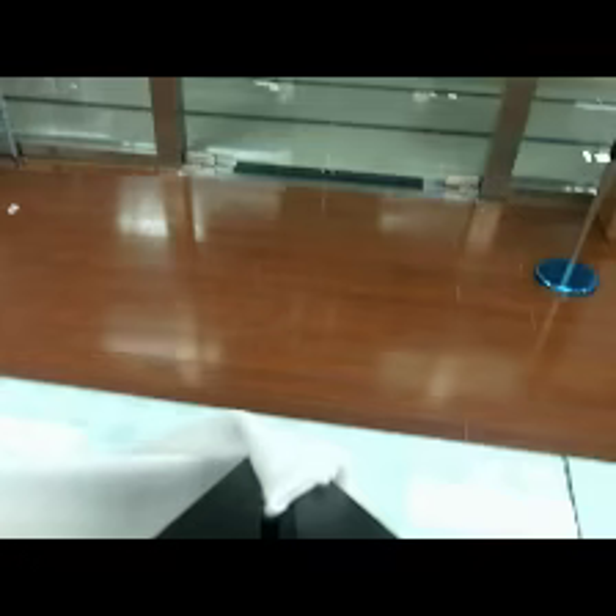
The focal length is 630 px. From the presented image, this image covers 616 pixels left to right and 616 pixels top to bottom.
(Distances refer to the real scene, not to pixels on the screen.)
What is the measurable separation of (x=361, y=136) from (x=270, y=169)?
0.18 metres

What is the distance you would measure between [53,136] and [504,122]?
2.758 feet

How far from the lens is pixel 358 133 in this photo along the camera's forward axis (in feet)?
3.78

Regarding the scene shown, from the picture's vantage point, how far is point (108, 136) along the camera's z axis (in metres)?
1.23

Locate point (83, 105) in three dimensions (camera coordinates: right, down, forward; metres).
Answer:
(-0.349, -0.449, 1.200)

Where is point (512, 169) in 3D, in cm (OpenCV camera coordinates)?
(43.9, -31.0, 113.0)

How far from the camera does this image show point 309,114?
3.766 ft

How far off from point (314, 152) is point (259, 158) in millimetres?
104

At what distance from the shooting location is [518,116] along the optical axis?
1.07 metres

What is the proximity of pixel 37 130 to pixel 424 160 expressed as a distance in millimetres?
751

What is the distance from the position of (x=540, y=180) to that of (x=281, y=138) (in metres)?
0.47

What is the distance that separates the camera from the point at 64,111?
1211 millimetres

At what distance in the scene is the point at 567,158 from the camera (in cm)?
110.9

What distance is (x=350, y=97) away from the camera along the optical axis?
1119 mm

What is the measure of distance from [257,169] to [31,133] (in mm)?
455

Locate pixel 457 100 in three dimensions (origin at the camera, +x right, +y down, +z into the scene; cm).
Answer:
(33.0, -41.9, 109.3)

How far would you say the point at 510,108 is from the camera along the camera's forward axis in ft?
3.49

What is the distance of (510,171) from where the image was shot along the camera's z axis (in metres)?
1.13
